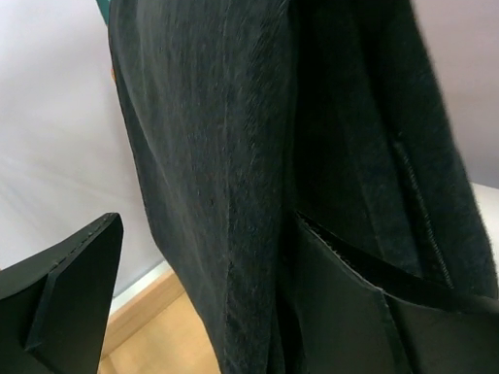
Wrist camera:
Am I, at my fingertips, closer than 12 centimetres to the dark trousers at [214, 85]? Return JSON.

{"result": true}

